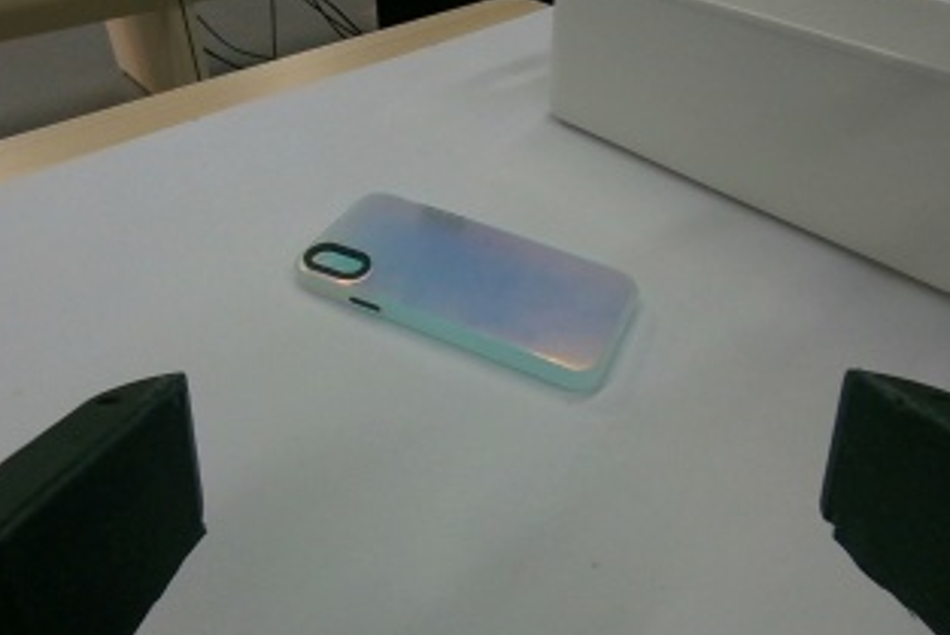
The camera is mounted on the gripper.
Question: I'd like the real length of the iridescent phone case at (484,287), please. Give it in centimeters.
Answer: close to 15.0 centimeters

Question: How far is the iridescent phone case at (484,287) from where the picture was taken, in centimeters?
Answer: Roughly 30.0 centimeters.

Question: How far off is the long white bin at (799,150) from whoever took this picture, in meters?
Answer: That's 0.322 meters.

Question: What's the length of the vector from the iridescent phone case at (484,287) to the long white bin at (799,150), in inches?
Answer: My estimate is 6.8 inches.

